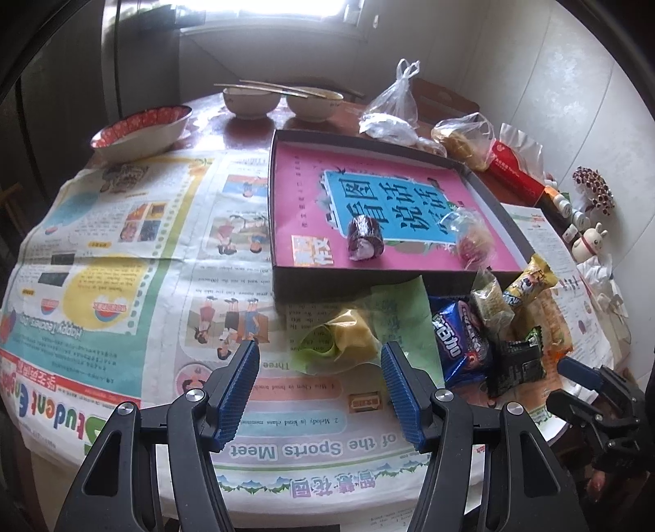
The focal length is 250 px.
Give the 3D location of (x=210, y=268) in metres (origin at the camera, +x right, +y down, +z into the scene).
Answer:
(-0.087, -0.009, 0.183)

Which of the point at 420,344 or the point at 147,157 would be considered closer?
the point at 420,344

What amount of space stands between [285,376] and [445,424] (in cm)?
10.6

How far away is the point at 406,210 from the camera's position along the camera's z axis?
0.26 metres

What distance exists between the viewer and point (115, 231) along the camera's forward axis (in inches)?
7.16

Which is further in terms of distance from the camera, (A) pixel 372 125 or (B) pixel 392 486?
(A) pixel 372 125

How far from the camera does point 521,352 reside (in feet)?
0.50

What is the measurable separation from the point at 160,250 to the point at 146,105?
0.94 m

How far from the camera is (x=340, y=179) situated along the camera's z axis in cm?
27.5

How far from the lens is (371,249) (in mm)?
184

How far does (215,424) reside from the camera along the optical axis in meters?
0.07

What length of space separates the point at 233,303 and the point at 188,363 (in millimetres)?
53

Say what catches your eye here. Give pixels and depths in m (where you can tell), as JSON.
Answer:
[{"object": "red-patterned dish", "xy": [143, 127], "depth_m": 0.299}, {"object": "clear-wrapped red snack", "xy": [473, 242]}, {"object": "dark shallow box", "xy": [287, 282], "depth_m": 0.159}, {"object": "blue cookie pack", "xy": [461, 340], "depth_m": 0.142}, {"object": "black pack", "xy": [516, 364], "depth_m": 0.151}, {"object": "chocolate roll", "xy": [365, 238], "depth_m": 0.184}]

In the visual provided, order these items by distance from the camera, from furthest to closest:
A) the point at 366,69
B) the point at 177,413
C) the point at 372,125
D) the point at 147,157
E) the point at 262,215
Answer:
the point at 366,69 → the point at 372,125 → the point at 147,157 → the point at 262,215 → the point at 177,413

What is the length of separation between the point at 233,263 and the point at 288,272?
64 millimetres

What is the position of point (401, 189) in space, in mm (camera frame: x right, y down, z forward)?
(98, -112, 286)

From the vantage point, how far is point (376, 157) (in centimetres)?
32.3

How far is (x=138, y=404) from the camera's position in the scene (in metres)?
0.11
